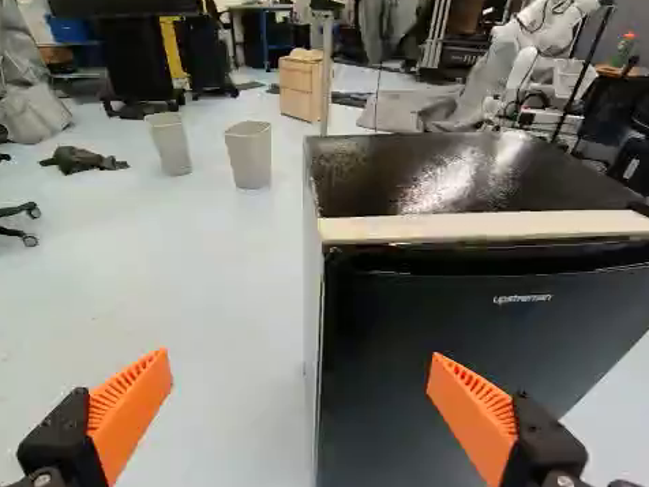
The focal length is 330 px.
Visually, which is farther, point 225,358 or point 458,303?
point 225,358

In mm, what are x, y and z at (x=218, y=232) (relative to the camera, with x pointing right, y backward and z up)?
(-604, -1852, 58)

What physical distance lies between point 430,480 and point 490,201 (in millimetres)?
663

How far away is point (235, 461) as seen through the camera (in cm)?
82.5

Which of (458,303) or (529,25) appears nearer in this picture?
(458,303)

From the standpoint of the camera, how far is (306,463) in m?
0.834

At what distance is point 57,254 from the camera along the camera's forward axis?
1617 millimetres

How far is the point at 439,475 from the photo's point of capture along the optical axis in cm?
69.1

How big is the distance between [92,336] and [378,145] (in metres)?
1.268

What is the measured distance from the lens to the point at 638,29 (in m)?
2.553

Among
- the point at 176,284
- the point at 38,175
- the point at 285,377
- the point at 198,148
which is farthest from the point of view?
the point at 198,148

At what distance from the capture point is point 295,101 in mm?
3733

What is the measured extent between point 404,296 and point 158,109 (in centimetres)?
450.2

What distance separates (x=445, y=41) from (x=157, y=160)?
458.0cm

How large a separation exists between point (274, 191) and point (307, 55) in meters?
1.814

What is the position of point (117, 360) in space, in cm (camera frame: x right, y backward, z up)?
(-75.2, -108.8, -42.5)

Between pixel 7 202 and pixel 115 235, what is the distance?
3.337 ft

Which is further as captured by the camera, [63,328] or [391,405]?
[63,328]

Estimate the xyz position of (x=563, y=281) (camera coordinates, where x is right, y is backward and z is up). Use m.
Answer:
(0.275, -0.383, -0.045)

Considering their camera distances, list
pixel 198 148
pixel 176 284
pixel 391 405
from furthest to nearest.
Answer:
pixel 198 148 > pixel 176 284 > pixel 391 405

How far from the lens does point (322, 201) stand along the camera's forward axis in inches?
17.21

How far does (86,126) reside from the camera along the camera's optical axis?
356.2 cm

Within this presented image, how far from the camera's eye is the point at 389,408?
505mm
